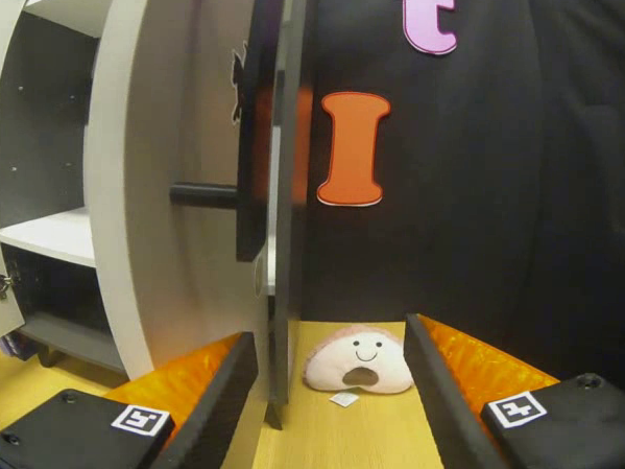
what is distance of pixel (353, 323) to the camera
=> around 37.3 in
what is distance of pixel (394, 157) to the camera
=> around 32.8 in
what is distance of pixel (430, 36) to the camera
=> around 28.5 in
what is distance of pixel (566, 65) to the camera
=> around 25.6 in
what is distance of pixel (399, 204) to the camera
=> around 34.2 in
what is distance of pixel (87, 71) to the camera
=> around 21.9 in
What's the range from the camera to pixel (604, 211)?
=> around 24.8 in
